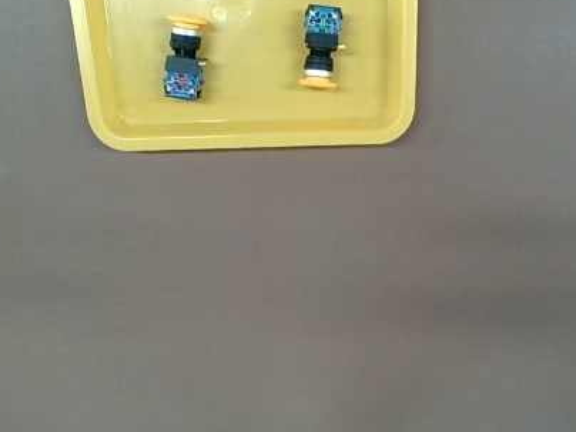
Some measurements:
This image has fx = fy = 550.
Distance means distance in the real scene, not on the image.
How much is the distance from point (264, 424) to point (572, 23)? Roughly is fine.
=> 59 cm.
I'd like the distance from the camera to point (96, 278). Roughly is fine.
=> 66 cm.
depth check: point (267, 388) vs point (525, 12), which is farther
=> Point (267, 388).
From the camera, how far is point (264, 424)? Roughly is fine.
=> 70 cm.
How far is point (531, 287) from me, looking through this camera? Roughly is fine.
=> 63 cm.
Find the depth of point (572, 23). Roughly is fine.
=> 56 cm.
How far off is point (201, 261) from whoever took this picture? Roughly is fine.
=> 65 cm.
